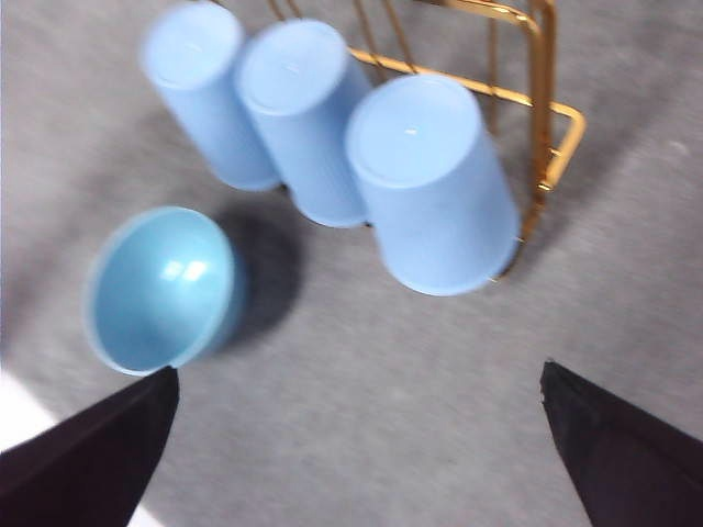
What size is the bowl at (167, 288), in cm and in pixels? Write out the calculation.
Actual size ≈ 12.2 cm
Opposite edges: (87, 325), (236, 253)
Size in the image = √((236 - 87)² + (325 - 253)²) = 165 px
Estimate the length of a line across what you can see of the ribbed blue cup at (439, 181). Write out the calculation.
Actual size ≈ 6.1 cm
Opposite edges: (368, 206), (499, 162)
Size in the image = √((499 - 368)² + (206 - 162)²) = 138 px
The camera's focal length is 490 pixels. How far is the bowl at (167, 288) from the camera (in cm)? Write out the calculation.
Distance from the camera = focal length × actual size / size in the image = 490 × 12.2 / 165 = 36.2 cm
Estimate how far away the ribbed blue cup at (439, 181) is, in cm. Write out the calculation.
Distance from the camera = focal length × actual size / size in the image = 490 × 6.1 / 138 = 21.7 cm
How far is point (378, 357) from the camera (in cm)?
33.5
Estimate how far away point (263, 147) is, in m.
0.314
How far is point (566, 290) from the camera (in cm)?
30.5
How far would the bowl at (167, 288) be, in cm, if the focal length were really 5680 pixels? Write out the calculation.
Distance from the camera = focal length × actual size / size in the image = 5680 × 12.2 / 165 = 420.0 cm
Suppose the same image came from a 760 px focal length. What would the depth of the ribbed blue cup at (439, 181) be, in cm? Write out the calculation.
Distance from the camera = focal length × actual size / size in the image = 760 × 6.1 / 138 = 33.6 cm
